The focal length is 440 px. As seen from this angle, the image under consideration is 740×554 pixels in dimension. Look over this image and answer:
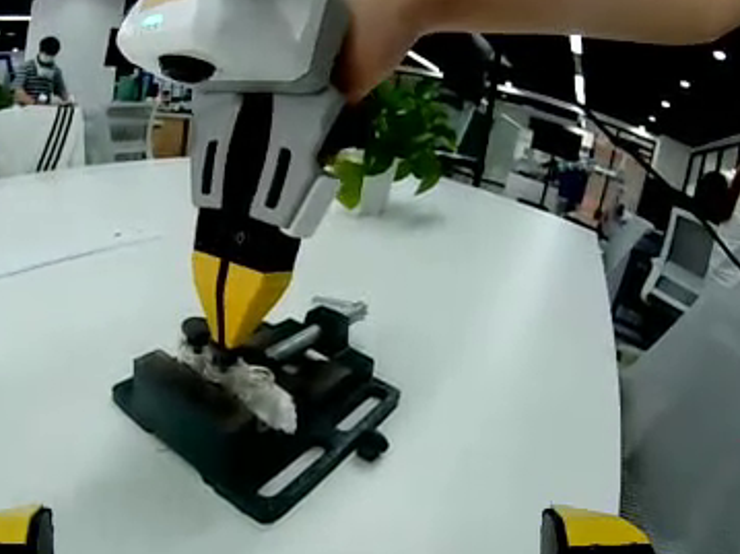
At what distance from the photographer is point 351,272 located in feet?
1.763

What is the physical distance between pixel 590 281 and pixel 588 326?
31.3 centimetres

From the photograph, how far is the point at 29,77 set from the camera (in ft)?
8.904

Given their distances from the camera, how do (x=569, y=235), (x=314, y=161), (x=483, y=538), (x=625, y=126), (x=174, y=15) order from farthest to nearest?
(x=625, y=126), (x=569, y=235), (x=483, y=538), (x=314, y=161), (x=174, y=15)

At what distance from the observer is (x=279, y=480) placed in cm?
21.0

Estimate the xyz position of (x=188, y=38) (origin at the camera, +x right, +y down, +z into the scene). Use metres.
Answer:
(-0.054, -0.080, 0.119)

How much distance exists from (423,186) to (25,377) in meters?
0.776

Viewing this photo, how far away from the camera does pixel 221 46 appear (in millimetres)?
126

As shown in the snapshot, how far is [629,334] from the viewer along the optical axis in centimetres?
260.9

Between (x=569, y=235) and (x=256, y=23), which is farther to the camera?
(x=569, y=235)

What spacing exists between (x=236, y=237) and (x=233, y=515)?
13.7cm

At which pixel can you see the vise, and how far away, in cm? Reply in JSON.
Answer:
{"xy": [295, 447], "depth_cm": 23.4}

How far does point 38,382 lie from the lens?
0.222 meters

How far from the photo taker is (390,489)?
0.225 metres

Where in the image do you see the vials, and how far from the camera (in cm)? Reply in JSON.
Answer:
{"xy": [258, 390], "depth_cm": 20.7}

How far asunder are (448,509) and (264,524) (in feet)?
0.339

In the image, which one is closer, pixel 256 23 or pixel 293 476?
pixel 256 23

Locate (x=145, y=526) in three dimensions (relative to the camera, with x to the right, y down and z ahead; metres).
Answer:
(-0.101, 0.115, 0.159)

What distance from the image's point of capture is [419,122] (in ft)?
2.621
